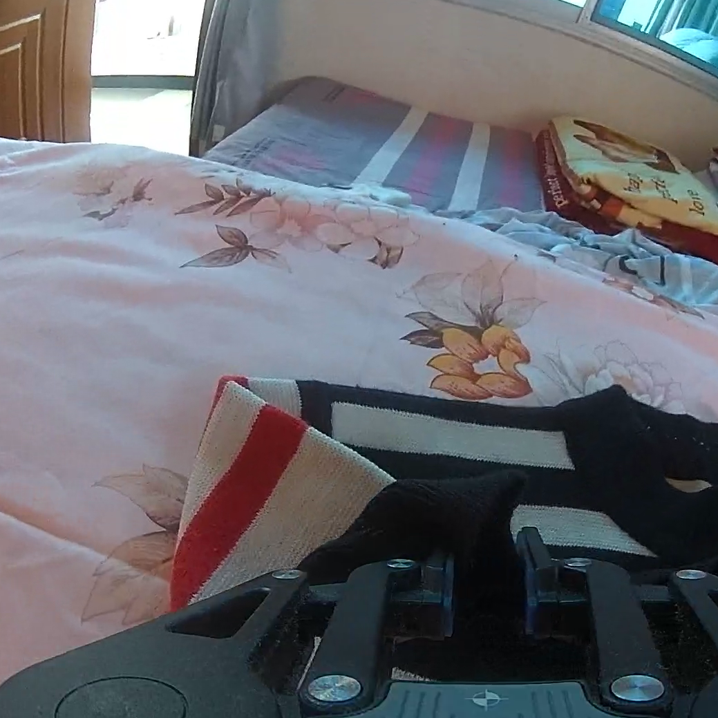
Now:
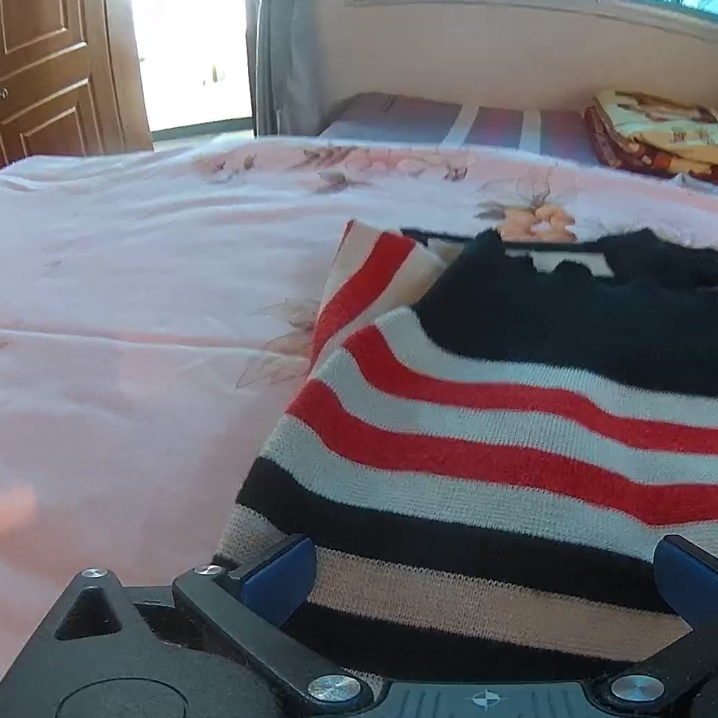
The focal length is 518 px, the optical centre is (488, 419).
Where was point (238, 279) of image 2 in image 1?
[89, 410]
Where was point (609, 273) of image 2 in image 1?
[569, 464]
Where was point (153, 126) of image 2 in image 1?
[96, 72]
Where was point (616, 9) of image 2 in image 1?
[594, 34]
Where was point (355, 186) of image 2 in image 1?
[258, 256]
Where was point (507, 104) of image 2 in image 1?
[458, 114]
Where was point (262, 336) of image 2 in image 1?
[112, 532]
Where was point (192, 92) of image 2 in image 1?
[144, 42]
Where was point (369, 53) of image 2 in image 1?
[327, 35]
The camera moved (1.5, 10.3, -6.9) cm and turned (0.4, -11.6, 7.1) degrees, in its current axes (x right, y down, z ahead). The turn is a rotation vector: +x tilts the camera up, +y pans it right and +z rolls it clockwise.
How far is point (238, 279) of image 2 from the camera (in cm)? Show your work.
In image 1: (89, 410)
Lens distortion: too large to triangulate
Depth by eye ≈ 28.3 cm
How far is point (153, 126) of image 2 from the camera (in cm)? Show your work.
In image 1: (96, 72)
Lens distortion: too large to triangulate
Depth by eye ≈ 253.0 cm
